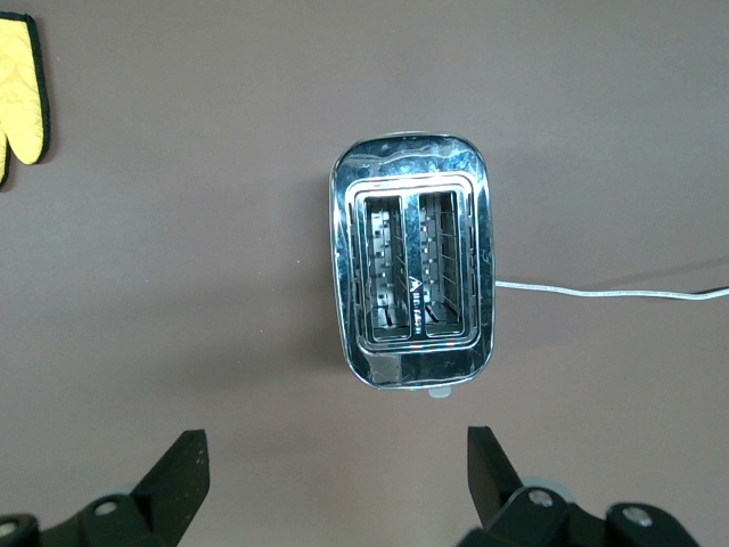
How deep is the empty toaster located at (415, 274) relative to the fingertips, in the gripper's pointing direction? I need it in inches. Close to 10.4 in.
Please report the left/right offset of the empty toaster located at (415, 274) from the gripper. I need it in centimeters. 5.9 cm to the right, roughly.
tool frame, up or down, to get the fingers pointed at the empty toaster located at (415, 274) It's up.
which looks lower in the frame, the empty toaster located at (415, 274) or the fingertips In the frame, the fingertips appear lower than the empty toaster located at (415, 274).
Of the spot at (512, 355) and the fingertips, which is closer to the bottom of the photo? The fingertips are nearer the bottom of the photo than the spot at (512, 355).
